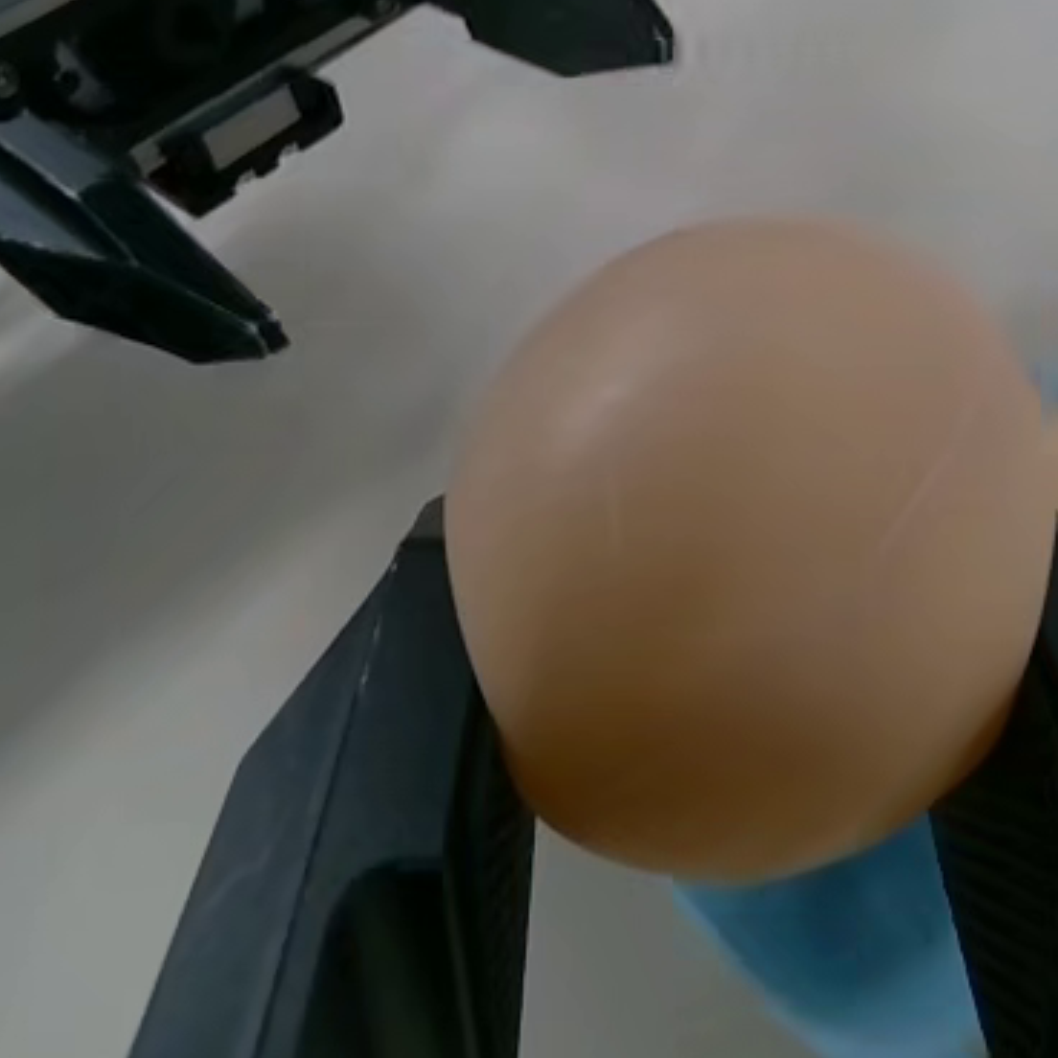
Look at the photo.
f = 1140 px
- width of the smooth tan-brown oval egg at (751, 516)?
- Something like 0.036 m.
